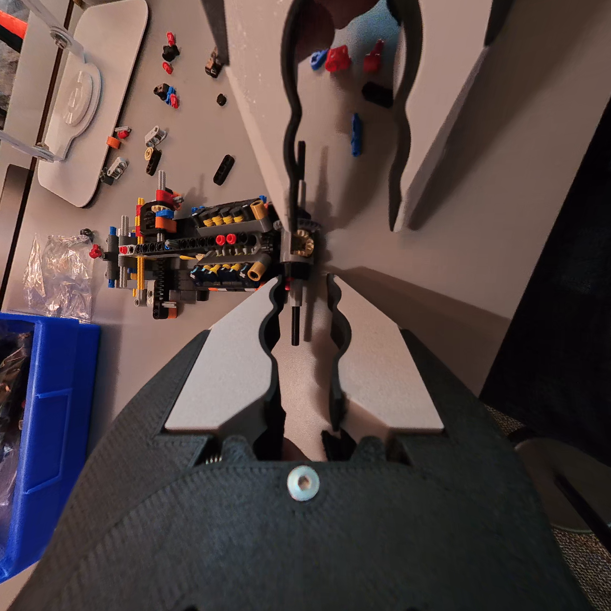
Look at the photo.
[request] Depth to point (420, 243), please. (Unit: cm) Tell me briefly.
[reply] The camera sees point (420, 243) at a depth of 13.4 cm.
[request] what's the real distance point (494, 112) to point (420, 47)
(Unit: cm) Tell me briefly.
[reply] The distance separating point (494, 112) and point (420, 47) is roughly 7.0 cm.
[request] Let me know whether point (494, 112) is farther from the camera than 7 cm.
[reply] yes
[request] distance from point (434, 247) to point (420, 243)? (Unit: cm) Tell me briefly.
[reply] The distance of point (434, 247) from point (420, 243) is about 0.7 cm.
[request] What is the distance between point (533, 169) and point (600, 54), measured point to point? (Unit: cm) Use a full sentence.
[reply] Taking depth into account, point (533, 169) and point (600, 54) are 4.9 cm apart.
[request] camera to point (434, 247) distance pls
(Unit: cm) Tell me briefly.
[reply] The camera depth at point (434, 247) is 13.1 cm.
